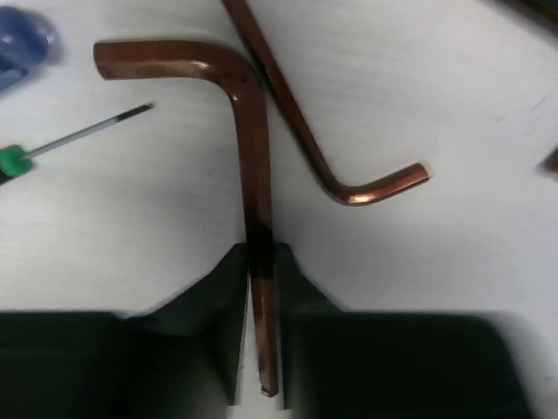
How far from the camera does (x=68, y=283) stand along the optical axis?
0.530ft

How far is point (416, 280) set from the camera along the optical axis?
0.533 ft

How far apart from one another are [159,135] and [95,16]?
0.124 feet

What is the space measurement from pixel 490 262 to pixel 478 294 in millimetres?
20

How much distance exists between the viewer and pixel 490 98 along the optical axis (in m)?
0.117

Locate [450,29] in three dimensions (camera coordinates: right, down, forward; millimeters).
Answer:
(49, -52, 106)

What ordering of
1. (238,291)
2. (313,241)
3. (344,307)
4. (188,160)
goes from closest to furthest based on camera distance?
(238,291) < (188,160) < (313,241) < (344,307)

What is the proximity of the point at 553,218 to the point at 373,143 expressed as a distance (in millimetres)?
82

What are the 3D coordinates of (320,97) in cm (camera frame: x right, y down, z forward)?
(1.3, -3.5, 11.6)

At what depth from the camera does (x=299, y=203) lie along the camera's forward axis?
13.9 cm

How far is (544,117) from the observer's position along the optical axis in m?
0.121

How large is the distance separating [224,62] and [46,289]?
5.16 inches

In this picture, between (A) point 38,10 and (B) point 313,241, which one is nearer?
(A) point 38,10

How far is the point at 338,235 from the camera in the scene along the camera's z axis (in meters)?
0.148

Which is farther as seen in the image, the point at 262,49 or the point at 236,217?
the point at 236,217

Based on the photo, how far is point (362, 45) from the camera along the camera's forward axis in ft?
0.354

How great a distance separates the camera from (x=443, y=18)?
104 millimetres

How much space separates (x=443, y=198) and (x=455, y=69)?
1.86 inches

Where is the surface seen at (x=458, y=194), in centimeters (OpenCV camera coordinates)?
(6.7, -0.5, 13.7)

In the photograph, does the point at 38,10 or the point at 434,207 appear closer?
the point at 38,10

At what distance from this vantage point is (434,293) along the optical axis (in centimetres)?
16.7

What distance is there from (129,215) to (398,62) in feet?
0.355

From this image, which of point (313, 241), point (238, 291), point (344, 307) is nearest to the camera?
point (238, 291)
